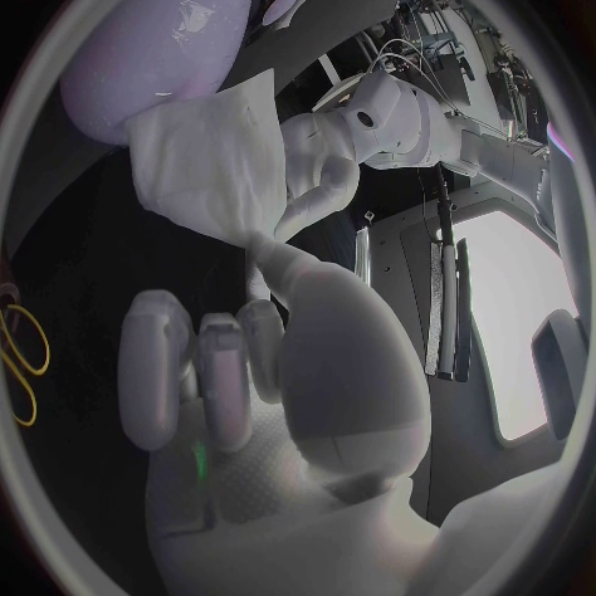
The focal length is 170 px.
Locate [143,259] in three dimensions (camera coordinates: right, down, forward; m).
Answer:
(-0.498, -0.100, 0.405)

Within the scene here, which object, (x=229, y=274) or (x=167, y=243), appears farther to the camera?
(x=229, y=274)

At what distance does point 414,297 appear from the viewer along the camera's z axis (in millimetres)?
1533

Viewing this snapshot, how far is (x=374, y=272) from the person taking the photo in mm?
2093

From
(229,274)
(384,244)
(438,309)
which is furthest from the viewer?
(384,244)

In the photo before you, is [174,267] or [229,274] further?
[229,274]

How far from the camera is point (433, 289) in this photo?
45.4 cm

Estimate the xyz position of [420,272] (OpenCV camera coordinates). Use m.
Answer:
(1.403, -0.234, 1.645)

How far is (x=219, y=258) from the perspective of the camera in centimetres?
66.7

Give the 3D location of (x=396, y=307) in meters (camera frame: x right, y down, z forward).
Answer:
(1.032, 0.079, 1.604)

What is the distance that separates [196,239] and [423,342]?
170.3 centimetres

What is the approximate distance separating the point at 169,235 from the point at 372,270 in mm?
2192

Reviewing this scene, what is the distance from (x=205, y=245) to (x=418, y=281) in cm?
197.4

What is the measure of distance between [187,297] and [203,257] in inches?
5.87

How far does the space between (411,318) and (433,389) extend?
2.007ft

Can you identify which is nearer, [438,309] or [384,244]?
[438,309]

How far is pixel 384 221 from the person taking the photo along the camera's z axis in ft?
8.590

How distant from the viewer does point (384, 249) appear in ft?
7.293

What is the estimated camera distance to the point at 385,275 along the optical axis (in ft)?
6.387

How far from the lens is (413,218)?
7.318 ft

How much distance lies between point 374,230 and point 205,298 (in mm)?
2776

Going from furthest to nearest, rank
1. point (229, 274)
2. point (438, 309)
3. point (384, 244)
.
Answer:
point (384, 244)
point (229, 274)
point (438, 309)

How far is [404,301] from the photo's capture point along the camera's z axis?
159.2 cm
